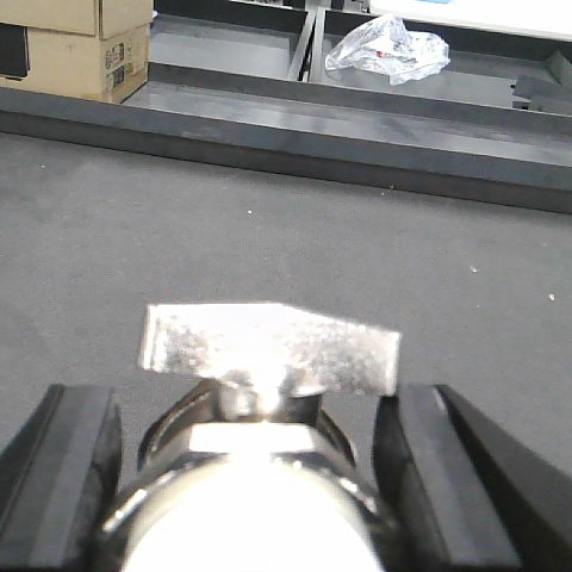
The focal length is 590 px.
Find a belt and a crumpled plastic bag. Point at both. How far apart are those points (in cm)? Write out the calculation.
Belt: at (45, 238), depth ≈ 74.9 cm
Crumpled plastic bag: at (387, 47), depth ≈ 163.5 cm
Gap across the image ≈ 86.3 cm
Depth gap = 163.5 - 74.9 = 88.6 cm
Straight-line distance = √(gap across the image² + depth gap²) = √(86.3² + 88.6²) = 123.7 cm
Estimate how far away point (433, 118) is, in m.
1.142
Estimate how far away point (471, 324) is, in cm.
69.6
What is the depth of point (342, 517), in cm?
8.1
